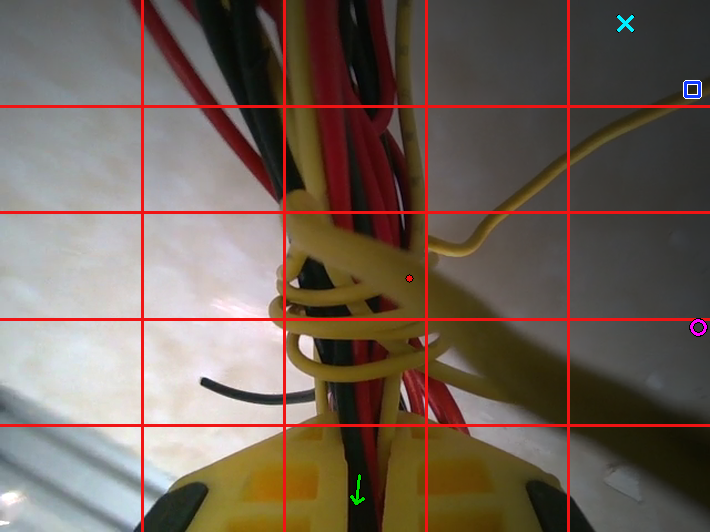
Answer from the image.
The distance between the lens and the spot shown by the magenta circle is 16 centimetres.
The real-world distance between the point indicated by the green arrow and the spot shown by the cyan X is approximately 18 centimetres.
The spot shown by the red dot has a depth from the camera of 7 centimetres.
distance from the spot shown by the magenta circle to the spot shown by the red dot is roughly 15 centimetres
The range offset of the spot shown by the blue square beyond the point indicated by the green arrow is 8 centimetres.
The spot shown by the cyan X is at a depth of 15 centimetres.
